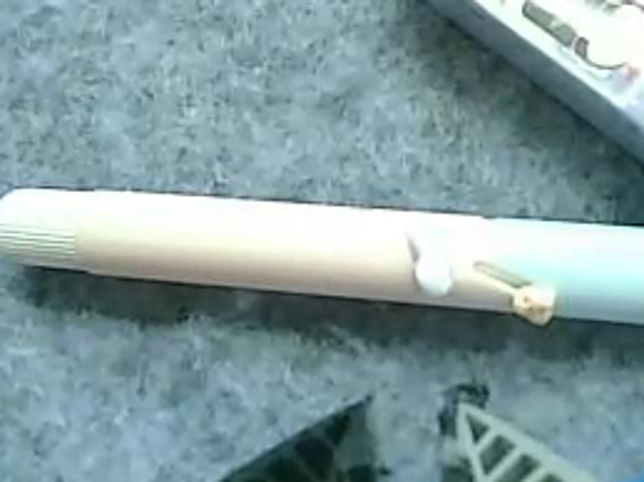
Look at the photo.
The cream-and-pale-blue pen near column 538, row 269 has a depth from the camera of 15 centimeters.
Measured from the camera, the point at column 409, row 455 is 16 centimeters away.
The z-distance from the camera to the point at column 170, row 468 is 17 centimeters.
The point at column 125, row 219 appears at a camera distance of 17 centimeters.
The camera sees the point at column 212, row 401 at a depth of 17 centimeters.
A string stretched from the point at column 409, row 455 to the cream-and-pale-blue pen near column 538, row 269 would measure 3 centimeters.
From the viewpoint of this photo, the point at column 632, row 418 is 15 centimeters away.
